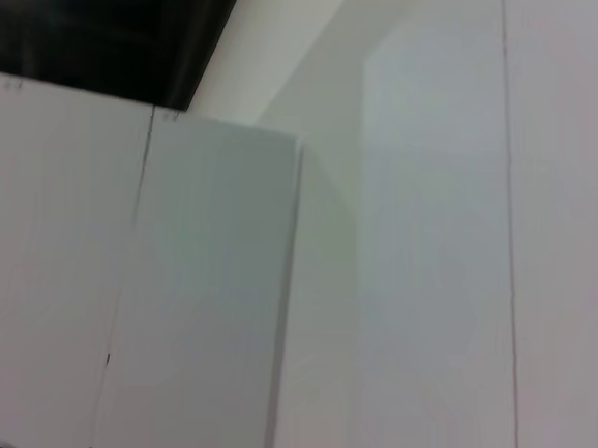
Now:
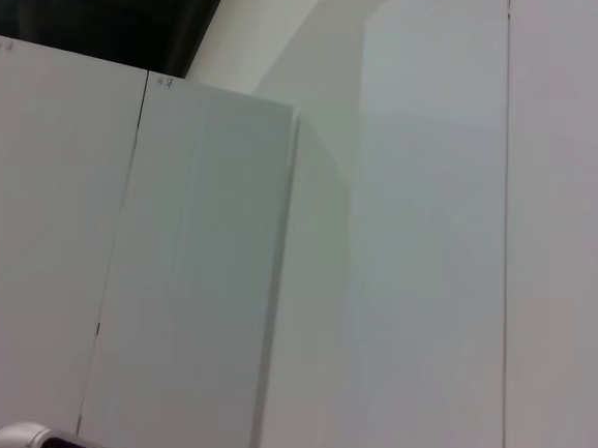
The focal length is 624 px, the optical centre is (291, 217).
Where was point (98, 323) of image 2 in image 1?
[107, 356]
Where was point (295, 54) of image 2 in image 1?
[296, 87]
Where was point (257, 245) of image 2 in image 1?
[263, 275]
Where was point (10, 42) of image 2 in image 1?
[19, 82]
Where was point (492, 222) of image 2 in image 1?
[497, 250]
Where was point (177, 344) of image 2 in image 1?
[185, 375]
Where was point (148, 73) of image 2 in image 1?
[153, 110]
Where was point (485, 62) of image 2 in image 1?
[484, 95]
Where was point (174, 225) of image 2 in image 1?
[181, 256]
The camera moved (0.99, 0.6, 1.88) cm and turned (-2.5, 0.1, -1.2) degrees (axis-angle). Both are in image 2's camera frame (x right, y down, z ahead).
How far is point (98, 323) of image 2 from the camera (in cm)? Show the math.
Match in image 1: (107, 356)
Lens distortion: small
Without the rotation = (107, 356) rotated by (2.5, -0.1, 1.2) degrees = (105, 324)
Disparity in x = 105 - 98 = 7 px, too small to triangulate
Estimated depth ≈ 133.7 cm
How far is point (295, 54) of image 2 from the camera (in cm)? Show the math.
Match in image 1: (296, 87)
Lens distortion: small
Without the rotation = (296, 87) rotated by (2.5, -0.1, 1.2) degrees = (298, 58)
Disparity in y = 58 - 54 = 4 px, too small to triangulate
Estimated depth ≈ 158.5 cm
